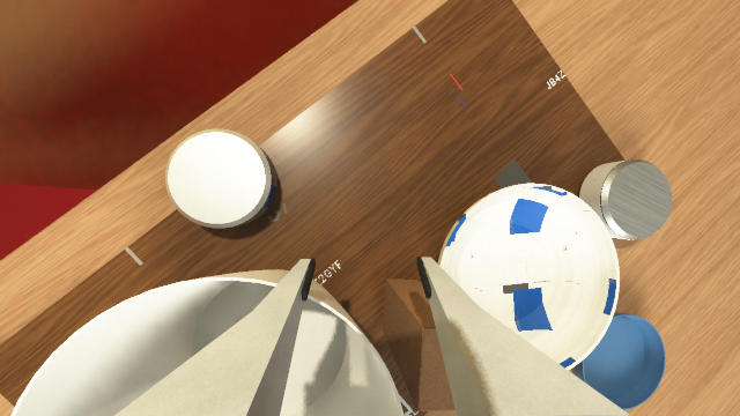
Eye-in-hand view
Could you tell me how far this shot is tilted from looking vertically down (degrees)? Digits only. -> 8
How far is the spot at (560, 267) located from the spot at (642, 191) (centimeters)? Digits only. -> 11
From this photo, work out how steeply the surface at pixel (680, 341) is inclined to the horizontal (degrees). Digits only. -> 0
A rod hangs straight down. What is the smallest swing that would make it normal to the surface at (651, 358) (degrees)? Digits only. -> 78
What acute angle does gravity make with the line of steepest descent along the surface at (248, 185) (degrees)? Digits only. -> 90
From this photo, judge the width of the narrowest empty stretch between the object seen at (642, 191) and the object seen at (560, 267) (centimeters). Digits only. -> 2
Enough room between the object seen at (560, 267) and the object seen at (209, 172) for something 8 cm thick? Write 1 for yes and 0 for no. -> 1
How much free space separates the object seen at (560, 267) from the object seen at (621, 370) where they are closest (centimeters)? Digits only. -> 2
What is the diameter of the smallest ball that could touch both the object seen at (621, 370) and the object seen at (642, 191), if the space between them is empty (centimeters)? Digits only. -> 8
